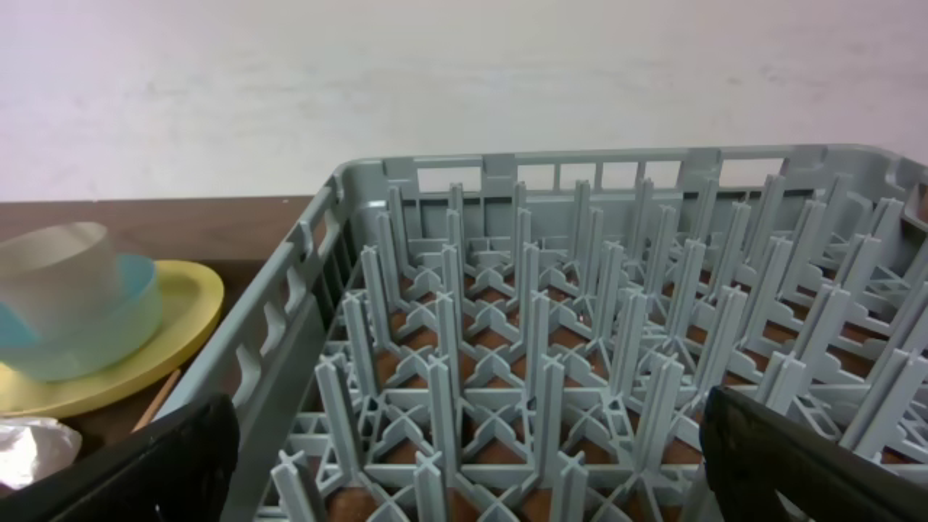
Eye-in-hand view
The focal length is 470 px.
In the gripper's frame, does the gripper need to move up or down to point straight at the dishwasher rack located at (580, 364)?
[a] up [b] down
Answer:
b
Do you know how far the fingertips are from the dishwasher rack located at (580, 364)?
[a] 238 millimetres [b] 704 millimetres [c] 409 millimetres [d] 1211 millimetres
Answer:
a
